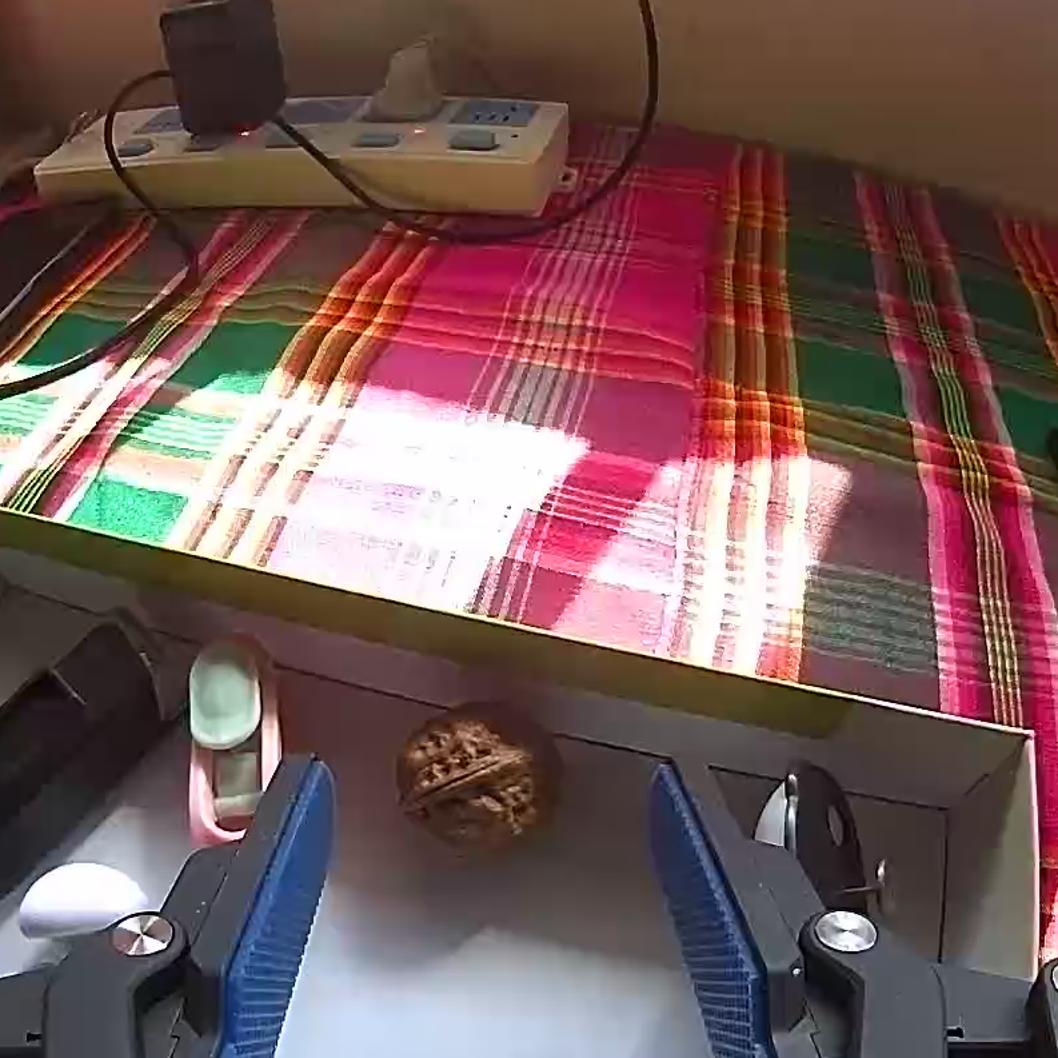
1. If the brown wrinkled walnut gets picked up only if it is not farther from the camera than the power strip, does the brown wrinkled walnut get picked up? Answer in JSON.
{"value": "yes"}
2. A robot ignoring depth compares the image sizes of the power strip and the brown wrinkled walnut. Would it overestimate or underestimate the true size of the brown wrinkled walnut relative to the power strip? Answer in JSON.
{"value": "overestimate"}
